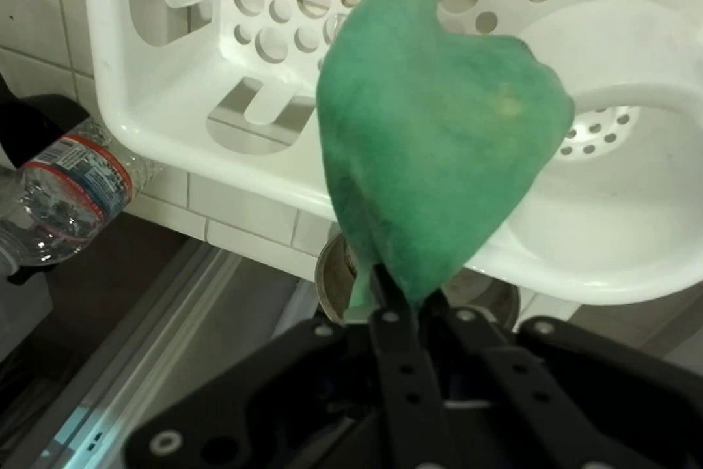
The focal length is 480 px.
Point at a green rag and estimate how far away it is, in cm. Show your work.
Position in the image: (446, 108)
Edges: (317, 90), (503, 221)
Span in pixels = sqrt((503 - 317)**2 + (221 - 90)**2) = 228 px
Physical span ~ 6.8 cm
Distance = focal length * physical span / span in pixels = 480 * 6.8 / 228 = 14.3 cm
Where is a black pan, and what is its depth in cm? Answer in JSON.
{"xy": [36, 118], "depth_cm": 40.1}
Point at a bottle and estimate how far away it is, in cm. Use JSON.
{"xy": [73, 187], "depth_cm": 30.1}
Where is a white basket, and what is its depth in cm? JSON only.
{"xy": [614, 236], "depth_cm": 27.0}
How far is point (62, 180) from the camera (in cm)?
29.8
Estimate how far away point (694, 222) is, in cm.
23.8
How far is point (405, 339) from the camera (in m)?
0.115
